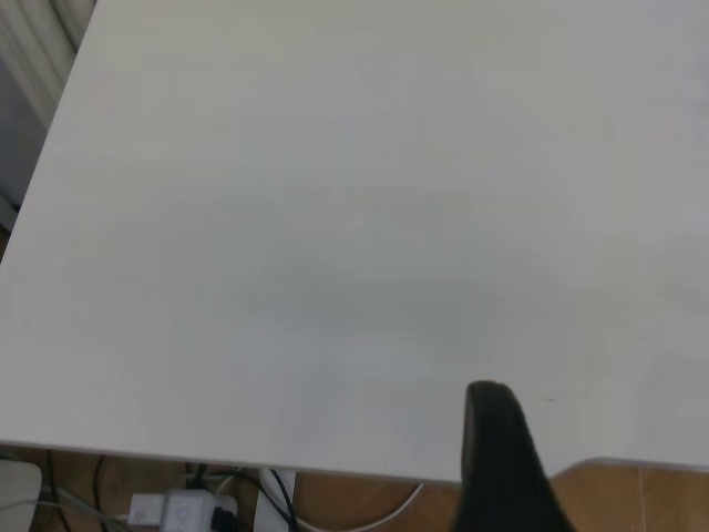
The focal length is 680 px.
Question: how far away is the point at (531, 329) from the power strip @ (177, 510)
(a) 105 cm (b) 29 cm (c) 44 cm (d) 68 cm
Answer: a

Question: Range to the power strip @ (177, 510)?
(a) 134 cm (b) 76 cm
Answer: a

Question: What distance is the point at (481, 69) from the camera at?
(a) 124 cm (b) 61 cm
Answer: b

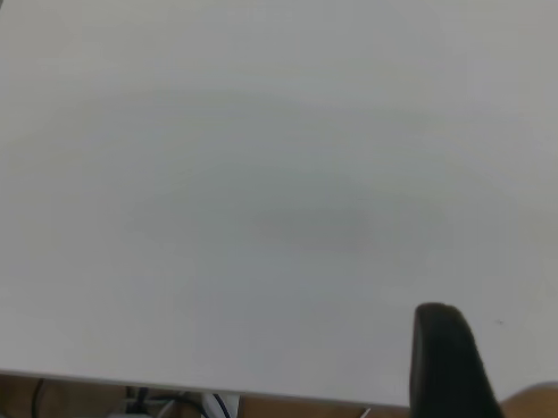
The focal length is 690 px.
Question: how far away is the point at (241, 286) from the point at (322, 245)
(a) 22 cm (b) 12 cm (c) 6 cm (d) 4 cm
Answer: c

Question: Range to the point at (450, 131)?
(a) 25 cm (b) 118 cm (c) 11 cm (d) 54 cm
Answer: d

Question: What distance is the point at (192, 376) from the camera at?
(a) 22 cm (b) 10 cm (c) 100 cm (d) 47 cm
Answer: d

